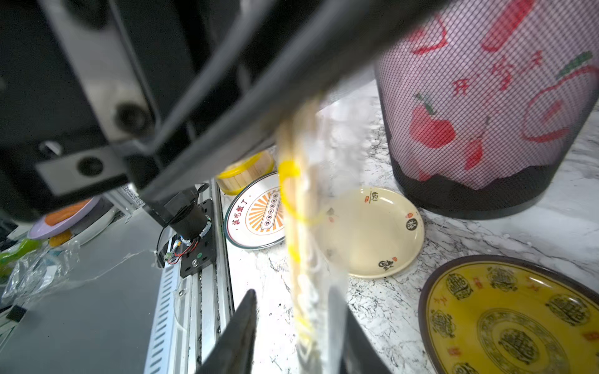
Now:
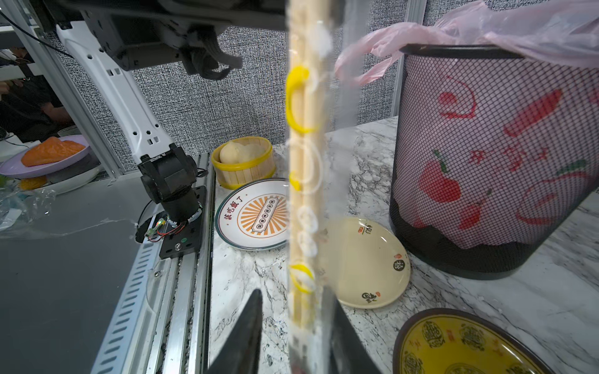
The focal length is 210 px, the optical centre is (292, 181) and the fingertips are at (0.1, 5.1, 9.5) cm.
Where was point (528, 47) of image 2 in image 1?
out of view
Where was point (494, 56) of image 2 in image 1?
out of view
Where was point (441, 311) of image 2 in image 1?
[463, 260]
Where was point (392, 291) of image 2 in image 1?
[408, 252]
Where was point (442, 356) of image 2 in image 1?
[472, 306]
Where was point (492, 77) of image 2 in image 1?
out of view
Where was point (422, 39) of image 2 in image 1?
out of view
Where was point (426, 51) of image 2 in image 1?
out of view
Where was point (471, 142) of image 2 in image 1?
[450, 73]
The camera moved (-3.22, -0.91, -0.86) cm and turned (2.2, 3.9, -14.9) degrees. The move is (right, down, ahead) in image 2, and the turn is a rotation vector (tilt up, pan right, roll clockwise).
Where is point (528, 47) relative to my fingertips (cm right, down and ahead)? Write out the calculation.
Match in image 1: out of view, so can't triangulate
Estimated depth ~ 14.7 cm
Right of the camera ~ 16.6 cm
Down from the camera ~ -8.7 cm
From the fingertips = (right, down, depth) - fingertips = (16.6, -8.7, 14.7) - (0.1, 5.1, 9.5) = (16.5, -13.8, 5.2) cm
Would closing now pinch that exact spot? no
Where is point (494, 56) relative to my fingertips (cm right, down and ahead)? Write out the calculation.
Match in image 1: out of view, so can't triangulate
Estimated depth ~ 16.3 cm
Right of the camera ~ 15.8 cm
Down from the camera ~ -9.1 cm
From the fingertips = (right, down, depth) - fingertips = (15.8, -9.1, 16.3) - (0.1, 5.1, 9.5) = (15.7, -14.2, 6.8) cm
Would closing now pinch that exact spot? no
